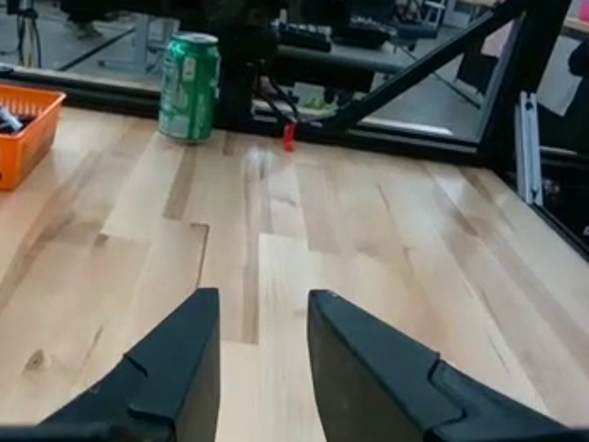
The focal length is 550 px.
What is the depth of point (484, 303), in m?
0.429
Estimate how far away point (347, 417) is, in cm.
8.3
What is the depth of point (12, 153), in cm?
47.0
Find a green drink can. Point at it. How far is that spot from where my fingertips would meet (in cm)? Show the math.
Where the fingertips would meet: at (267, 313), depth ≈ 11.0 cm
Green drink can: at (188, 85), depth ≈ 62.9 cm
Forward = object depth - fingertip depth = 62.9 - 11.0 = 51.9 cm
Right of the fingertips ≈ -4.2 cm
Down from the fingertips ≈ -17.0 cm
Total distance = √(forward² + right² + down²) = √(51.9² + (-4.2)² + (-17.0)²) = 54.8 cm
